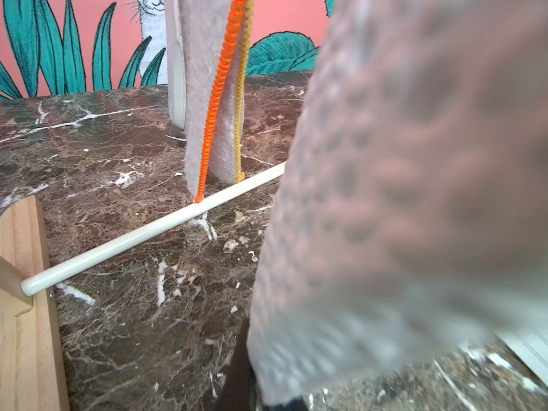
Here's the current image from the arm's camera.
Q: between the point at <163, 66> and the point at <28, 321> which is further from camera
(1) the point at <163, 66>
(2) the point at <28, 321>
A: 1
Q: between the point at <24, 175> and the point at <183, 24> which is further from camera
(1) the point at <24, 175>
(2) the point at <183, 24>
A: 1
Q: between the point at <13, 299> and the point at <41, 33> which is further from camera
(1) the point at <13, 299>
(2) the point at <41, 33>
A: 2
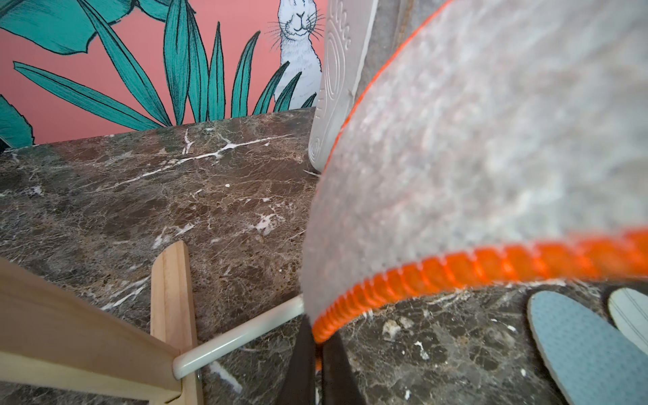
Q: between the point at <255, 79> and the point at <329, 334> which is further from camera
(1) the point at <329, 334>
(2) the point at <255, 79>
A: 2
Q: between the point at <131, 257> and the point at <98, 351> which is further from camera
(1) the point at <98, 351>
(2) the point at <131, 257>
A: 2
Q: between the point at <329, 70> and the point at <246, 56> which is further from camera
(1) the point at <246, 56>
(2) the point at <329, 70>
A: 1
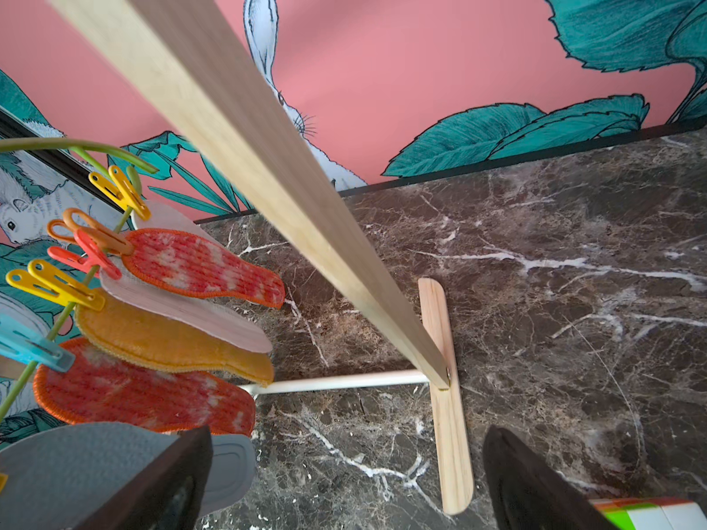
Q: between the point at <602, 365> and the point at <42, 62> which is further from camera
(1) the point at <602, 365>
(2) the point at <42, 62>
A: 2
Q: between the point at <248, 158> and the point at <504, 130> which is further from camera
(1) the point at <504, 130>
(2) the point at <248, 158>
A: 1
Q: between the point at <90, 384> and the point at <379, 86> which is further from camera
(1) the point at <90, 384>
(2) the point at <379, 86>
A: 2
